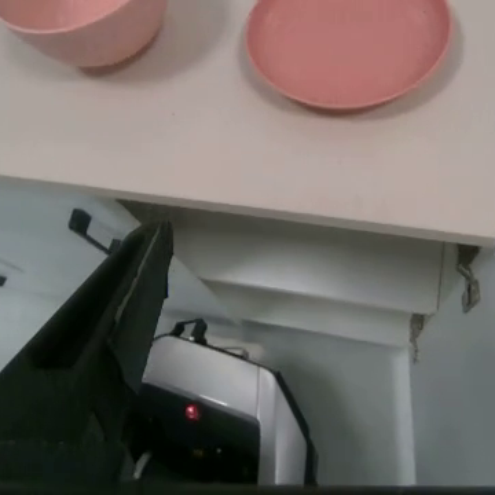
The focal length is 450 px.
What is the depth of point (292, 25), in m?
0.41
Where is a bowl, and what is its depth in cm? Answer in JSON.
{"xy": [91, 33], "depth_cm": 33.6}
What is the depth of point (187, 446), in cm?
94.6
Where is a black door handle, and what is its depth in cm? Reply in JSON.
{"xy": [79, 222], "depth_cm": 46.3}
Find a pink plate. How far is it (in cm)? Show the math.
Pixel: (344, 54)
Edge pixels: (250, 55), (443, 55)
Size in pixels = 443 − 250 = 193 px
True size ≈ 16.3 cm
Distance = focal length × true size ÷ size in pixels = 450 × 16.3 ÷ 193 = 38.0 cm
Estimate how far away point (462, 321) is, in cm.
48.4
